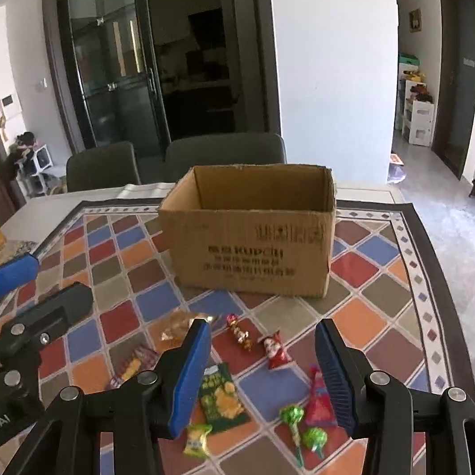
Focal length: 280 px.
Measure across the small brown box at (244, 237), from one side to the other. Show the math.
Physical span ≈ 20.1 cm
Edges: (242, 290), (249, 166)
Span in the image = sqrt((249 - 242)^2 + (290 - 166)^2) = 124 px
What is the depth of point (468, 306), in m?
1.170
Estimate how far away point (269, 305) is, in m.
0.403
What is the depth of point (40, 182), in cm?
159.7
